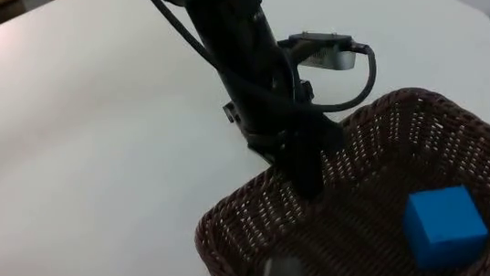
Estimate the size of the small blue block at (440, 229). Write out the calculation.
True size ~ 7.1 cm
Endpoints: (405, 234), (484, 223)
Apparent size = sqrt((484 - 405)**2 + (234 - 223)**2) = 80 px
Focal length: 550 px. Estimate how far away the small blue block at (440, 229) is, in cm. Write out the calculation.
Depth = focal length * true size / apparent size = 550 * 7.1 / 80 = 48.8 cm
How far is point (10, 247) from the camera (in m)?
0.559
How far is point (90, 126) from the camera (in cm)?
67.1
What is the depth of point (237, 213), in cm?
49.7
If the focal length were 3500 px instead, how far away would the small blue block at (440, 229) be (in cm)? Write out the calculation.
Depth = focal length * true size / apparent size = 3500 * 7.1 / 80 = 310.6 cm
